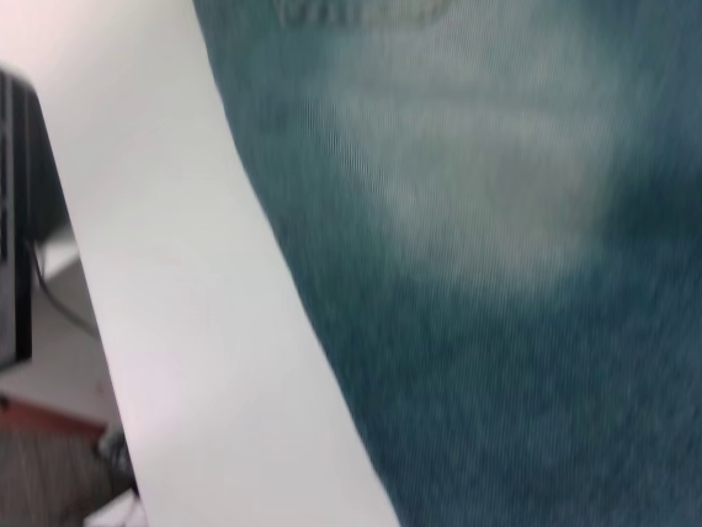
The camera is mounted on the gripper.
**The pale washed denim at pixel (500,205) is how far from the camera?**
9.8 inches

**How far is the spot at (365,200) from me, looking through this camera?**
10.7 inches

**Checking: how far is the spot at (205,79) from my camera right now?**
13.1 inches

